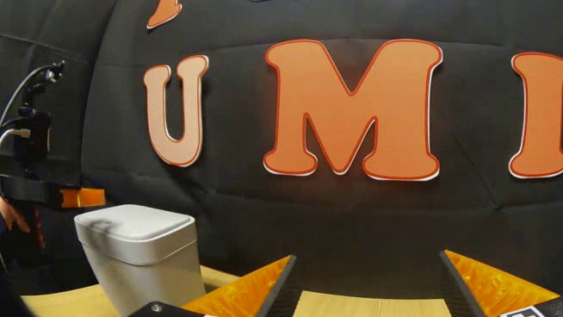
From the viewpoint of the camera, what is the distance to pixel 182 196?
70.6cm

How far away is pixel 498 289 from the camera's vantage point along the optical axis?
0.255ft

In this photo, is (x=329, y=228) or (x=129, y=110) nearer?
(x=329, y=228)

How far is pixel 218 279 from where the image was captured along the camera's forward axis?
2.340ft

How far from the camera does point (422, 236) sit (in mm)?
489

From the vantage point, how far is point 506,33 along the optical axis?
0.358 m

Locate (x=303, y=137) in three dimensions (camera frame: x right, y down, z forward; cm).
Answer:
(4.3, -4.7, 54.5)

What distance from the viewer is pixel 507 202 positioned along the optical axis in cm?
40.5

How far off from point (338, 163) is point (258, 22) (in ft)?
1.341

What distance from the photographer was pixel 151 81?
0.706 metres

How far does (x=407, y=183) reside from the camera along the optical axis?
48.0 centimetres

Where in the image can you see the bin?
(139, 257)

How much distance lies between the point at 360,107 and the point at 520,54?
0.362 m

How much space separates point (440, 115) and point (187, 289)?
614 mm

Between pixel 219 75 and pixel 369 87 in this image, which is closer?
pixel 369 87

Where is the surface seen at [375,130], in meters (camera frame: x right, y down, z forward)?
(0.174, -0.058, 0.485)

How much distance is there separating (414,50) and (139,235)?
0.612m

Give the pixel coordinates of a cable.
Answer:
[7,133]
